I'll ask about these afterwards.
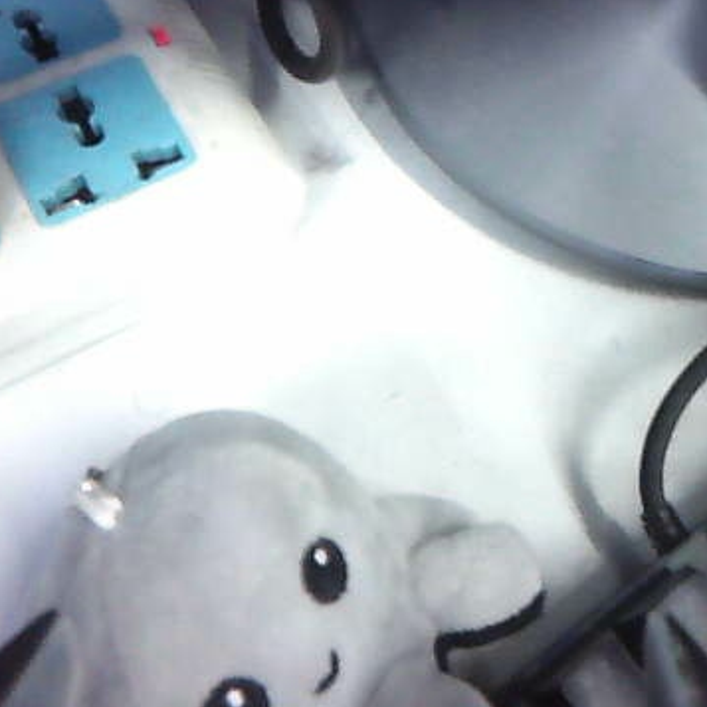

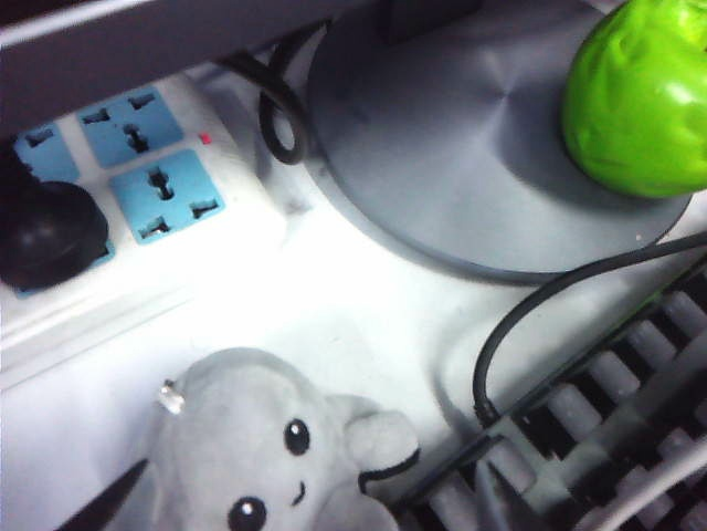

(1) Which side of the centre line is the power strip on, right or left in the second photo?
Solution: left
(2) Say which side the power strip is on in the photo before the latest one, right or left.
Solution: left
